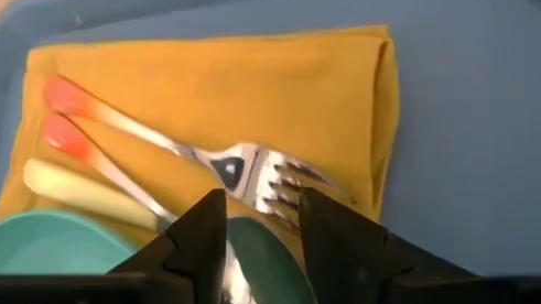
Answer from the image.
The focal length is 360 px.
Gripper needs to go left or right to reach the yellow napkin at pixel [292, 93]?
Right.
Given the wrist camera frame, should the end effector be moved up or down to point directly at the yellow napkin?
Up.
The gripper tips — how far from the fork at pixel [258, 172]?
30 millimetres.
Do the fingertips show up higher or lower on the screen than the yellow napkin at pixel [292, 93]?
Lower.
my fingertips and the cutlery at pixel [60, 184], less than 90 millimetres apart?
No.
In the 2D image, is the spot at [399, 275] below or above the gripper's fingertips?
Below.
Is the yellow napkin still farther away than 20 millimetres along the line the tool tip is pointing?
Yes.
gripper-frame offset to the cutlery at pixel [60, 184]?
102 millimetres left, 36 millimetres down, 78 millimetres forward.
